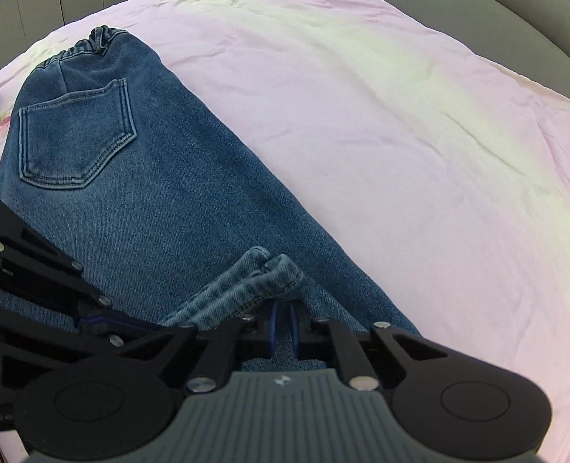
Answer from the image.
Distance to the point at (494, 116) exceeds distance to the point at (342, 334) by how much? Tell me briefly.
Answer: Depth-wise, the point at (494, 116) exceeds the point at (342, 334) by 0.221 metres.
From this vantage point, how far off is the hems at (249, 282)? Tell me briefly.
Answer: The hems at (249, 282) has a depth from the camera of 0.138 metres.
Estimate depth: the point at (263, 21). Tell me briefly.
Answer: The distance between the lens and the point at (263, 21) is 0.363 metres.
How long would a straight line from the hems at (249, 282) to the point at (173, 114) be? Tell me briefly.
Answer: distance from the hems at (249, 282) to the point at (173, 114) is roughly 0.176 metres
